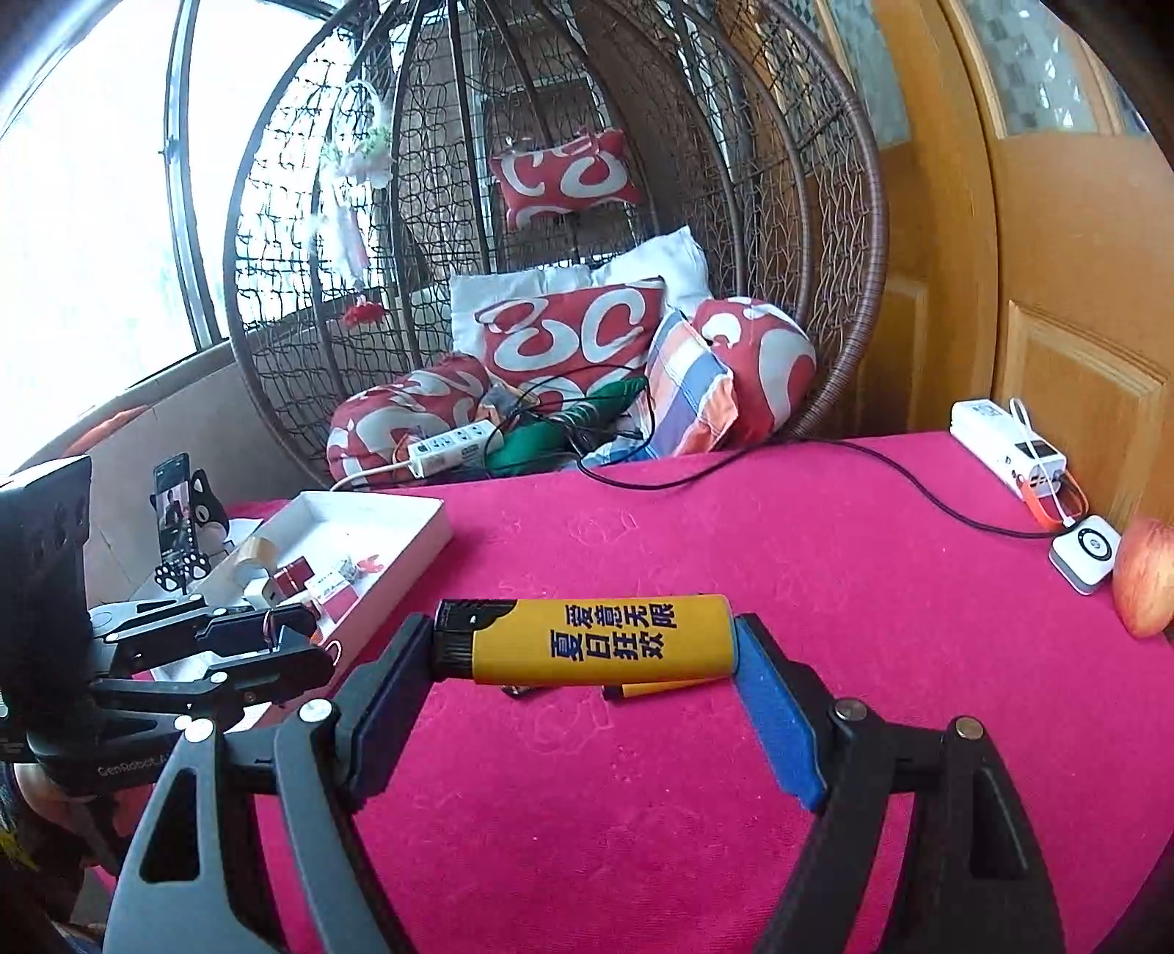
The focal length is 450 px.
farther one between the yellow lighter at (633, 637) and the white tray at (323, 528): the white tray
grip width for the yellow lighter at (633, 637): 2.2 cm
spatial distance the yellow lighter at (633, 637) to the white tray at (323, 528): 50.8 cm
